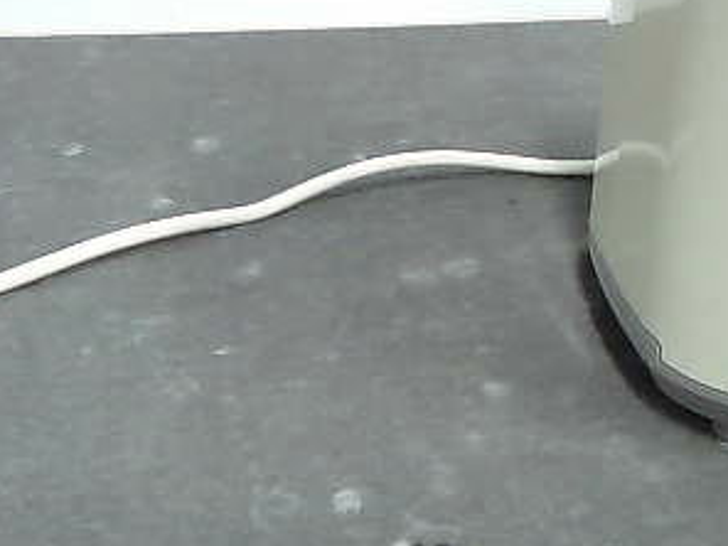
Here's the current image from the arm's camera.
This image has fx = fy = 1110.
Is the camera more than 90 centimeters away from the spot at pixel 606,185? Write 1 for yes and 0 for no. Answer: 0
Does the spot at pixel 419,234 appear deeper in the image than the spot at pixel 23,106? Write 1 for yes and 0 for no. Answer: 0
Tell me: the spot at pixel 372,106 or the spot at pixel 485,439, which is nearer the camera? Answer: spot at pixel 485,439
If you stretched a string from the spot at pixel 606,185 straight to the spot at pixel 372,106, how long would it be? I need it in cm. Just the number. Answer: 24
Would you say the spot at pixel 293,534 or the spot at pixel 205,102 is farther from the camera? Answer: spot at pixel 205,102
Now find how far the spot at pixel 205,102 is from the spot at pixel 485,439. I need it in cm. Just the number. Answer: 34
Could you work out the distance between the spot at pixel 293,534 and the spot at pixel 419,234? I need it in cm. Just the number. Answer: 19
